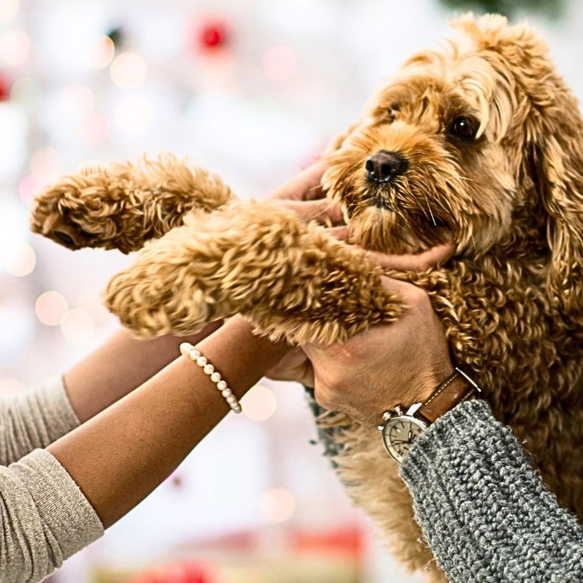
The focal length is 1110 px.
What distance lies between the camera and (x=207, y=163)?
12.2ft

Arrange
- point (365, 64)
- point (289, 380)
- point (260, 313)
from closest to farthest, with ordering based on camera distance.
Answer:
point (260, 313), point (289, 380), point (365, 64)

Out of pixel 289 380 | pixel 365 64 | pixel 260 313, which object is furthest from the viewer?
pixel 365 64

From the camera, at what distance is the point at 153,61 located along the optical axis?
3821 mm

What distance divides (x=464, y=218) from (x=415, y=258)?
8 centimetres

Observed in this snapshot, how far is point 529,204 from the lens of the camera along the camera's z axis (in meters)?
1.48

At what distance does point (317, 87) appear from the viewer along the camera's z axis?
12.0ft

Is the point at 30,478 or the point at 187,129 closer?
the point at 30,478

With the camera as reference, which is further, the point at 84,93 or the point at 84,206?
the point at 84,93

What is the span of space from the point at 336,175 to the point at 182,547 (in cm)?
270

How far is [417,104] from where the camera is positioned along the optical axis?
150 centimetres

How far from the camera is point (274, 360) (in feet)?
4.44

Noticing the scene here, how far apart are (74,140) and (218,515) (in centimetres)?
143

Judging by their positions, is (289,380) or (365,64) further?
(365,64)

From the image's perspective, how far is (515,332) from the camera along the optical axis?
4.60 feet

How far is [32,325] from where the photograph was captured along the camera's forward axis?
4086mm

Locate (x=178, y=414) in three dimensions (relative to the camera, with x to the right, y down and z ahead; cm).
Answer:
(-13, 14, 130)

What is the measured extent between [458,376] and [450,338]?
2.2 inches

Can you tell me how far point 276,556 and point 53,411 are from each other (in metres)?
2.10

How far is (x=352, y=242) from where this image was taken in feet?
4.70

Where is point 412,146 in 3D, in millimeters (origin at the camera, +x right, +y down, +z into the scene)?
(157, -188, 1436)

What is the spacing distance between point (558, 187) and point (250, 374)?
1.52 ft

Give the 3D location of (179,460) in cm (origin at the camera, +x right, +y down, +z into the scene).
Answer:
(-13, 20, 132)
